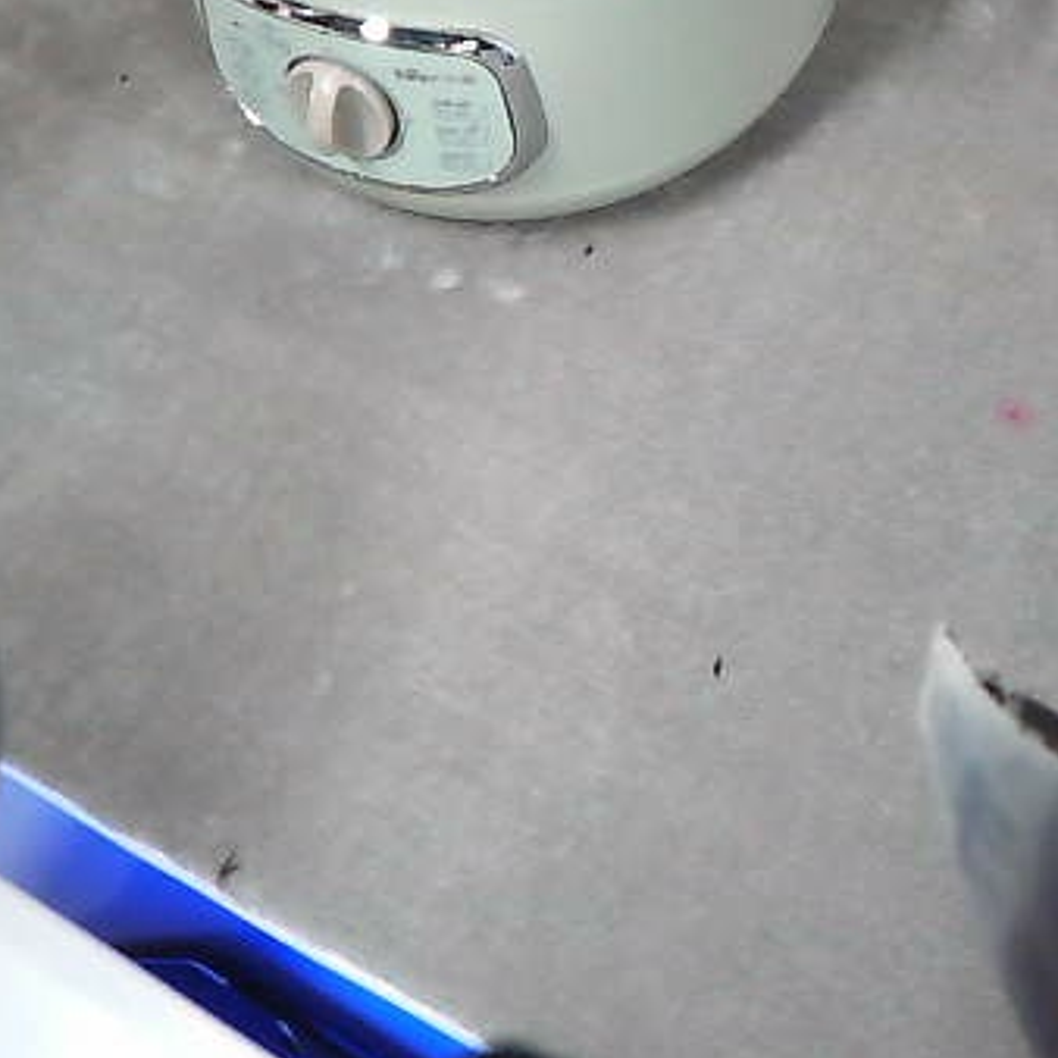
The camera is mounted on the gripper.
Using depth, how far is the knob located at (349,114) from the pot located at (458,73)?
40 mm.
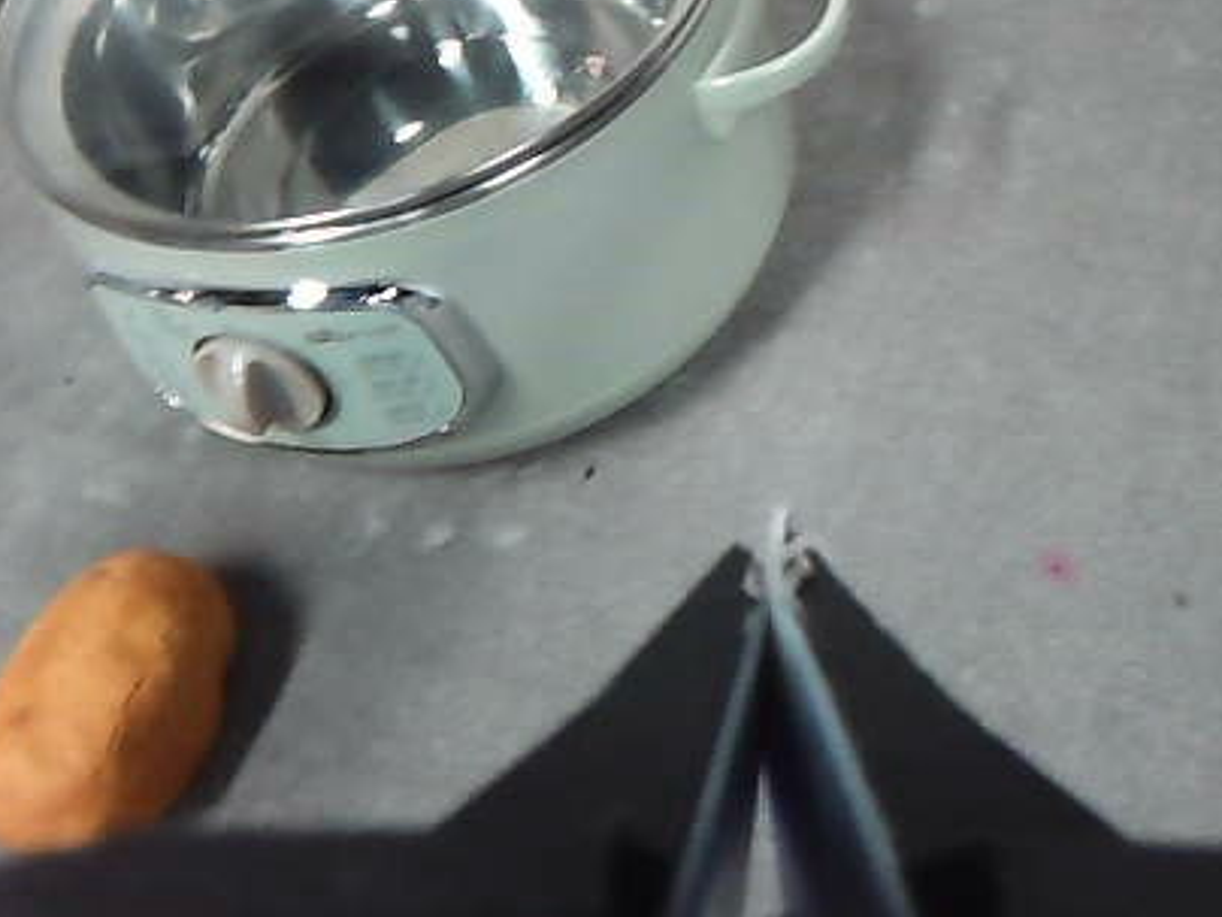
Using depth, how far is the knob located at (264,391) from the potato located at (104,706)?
97 mm.
